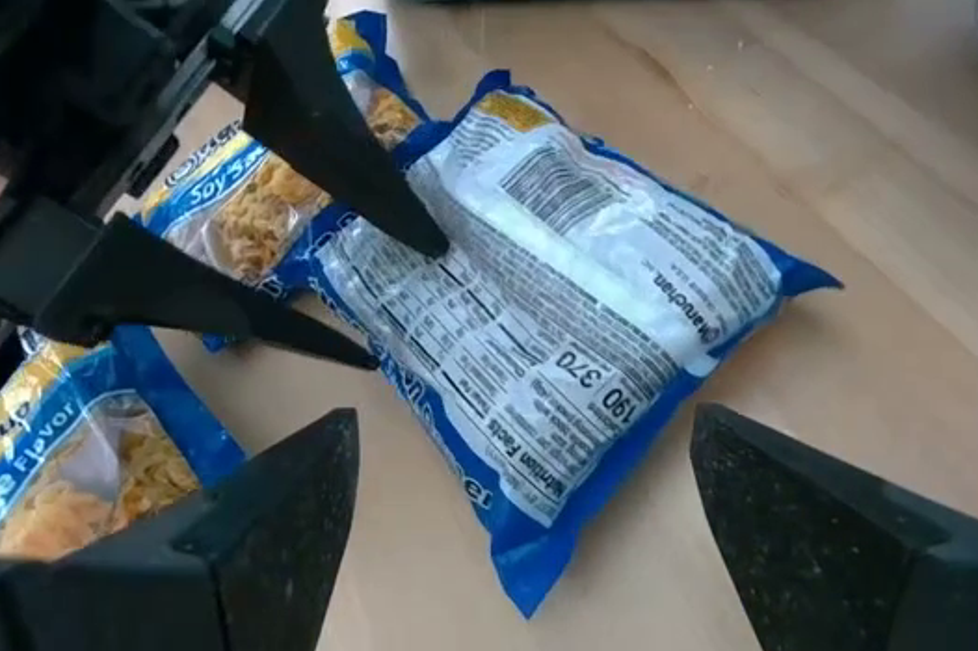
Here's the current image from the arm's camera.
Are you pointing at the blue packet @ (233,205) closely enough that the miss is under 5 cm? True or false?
false
